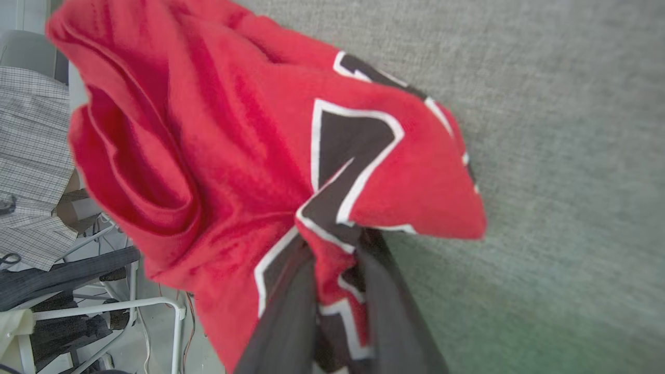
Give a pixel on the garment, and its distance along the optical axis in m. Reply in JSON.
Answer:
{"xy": [233, 130], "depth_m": 0.098}

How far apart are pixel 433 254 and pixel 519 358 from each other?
0.126 feet

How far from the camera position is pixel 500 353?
76mm

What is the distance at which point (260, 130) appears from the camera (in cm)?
9.4

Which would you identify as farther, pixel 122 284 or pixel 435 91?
pixel 122 284

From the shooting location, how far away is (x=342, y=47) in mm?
91

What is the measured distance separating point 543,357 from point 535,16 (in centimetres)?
9.3

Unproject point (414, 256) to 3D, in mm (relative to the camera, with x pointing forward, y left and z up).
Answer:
(87, -29, -24)

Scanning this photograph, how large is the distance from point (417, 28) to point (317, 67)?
3.4 cm

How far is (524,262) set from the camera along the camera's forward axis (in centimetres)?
6.9

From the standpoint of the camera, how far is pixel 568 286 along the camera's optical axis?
64 millimetres

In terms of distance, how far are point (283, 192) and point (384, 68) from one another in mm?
56

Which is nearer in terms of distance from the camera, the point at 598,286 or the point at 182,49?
the point at 598,286

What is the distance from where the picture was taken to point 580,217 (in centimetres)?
6.1

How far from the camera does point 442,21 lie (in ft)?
0.236

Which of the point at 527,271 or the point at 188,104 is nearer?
the point at 527,271

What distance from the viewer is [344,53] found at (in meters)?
0.086

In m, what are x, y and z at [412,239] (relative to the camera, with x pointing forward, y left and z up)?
(0.087, -0.028, -0.018)
